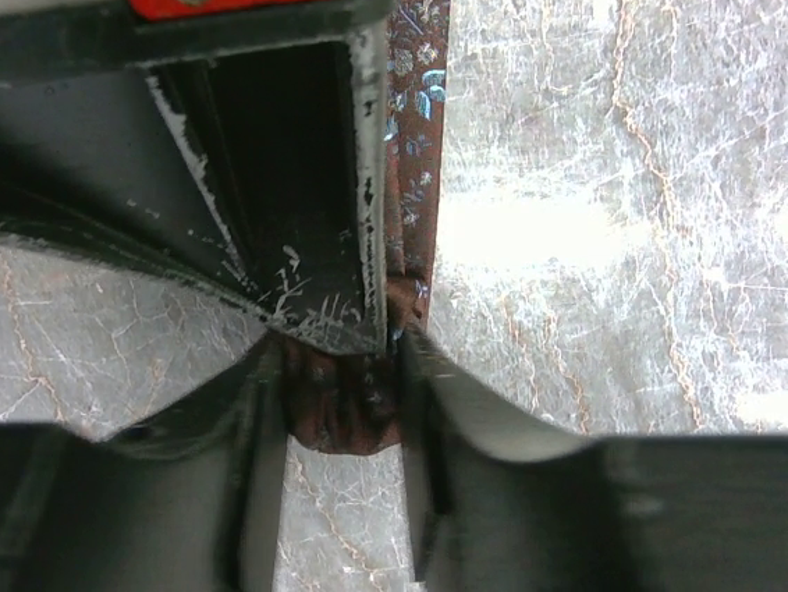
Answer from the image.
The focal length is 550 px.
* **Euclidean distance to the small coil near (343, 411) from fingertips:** 0.9 in.
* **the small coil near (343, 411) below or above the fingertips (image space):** Below.
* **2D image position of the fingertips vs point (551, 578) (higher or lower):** Higher.
